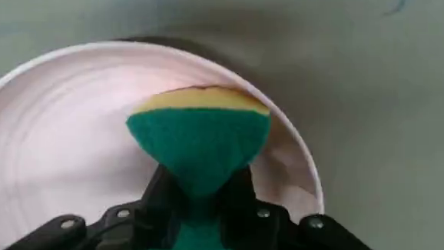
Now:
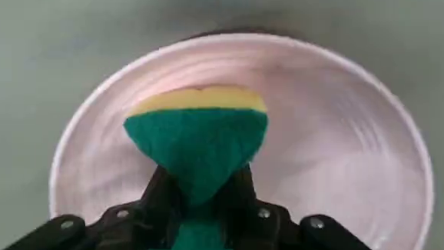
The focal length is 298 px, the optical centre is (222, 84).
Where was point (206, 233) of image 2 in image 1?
moved
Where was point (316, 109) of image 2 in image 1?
hidden
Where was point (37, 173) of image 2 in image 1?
out of view
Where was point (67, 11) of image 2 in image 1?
out of view
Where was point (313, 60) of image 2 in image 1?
[225, 80]
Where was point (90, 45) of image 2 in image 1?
[15, 30]
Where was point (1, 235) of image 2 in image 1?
out of view
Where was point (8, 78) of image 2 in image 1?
out of view
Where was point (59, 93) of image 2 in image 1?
out of view
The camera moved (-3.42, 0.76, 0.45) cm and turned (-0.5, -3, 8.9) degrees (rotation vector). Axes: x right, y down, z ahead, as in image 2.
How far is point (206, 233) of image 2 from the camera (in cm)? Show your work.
Match in image 1: it moved, so can't triangulate
Estimated depth ≈ 12.8 cm
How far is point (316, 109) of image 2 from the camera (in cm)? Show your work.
Match in image 1: hidden, so can't triangulate
Estimated depth ≈ 15.5 cm
